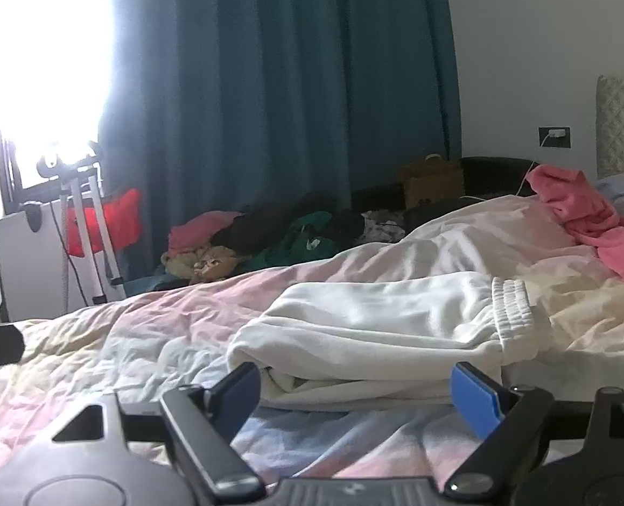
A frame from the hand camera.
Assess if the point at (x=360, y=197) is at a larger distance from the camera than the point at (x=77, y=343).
yes
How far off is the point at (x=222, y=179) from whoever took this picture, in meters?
About 1.73 m.
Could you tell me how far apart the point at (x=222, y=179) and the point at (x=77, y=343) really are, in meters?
~1.23 m
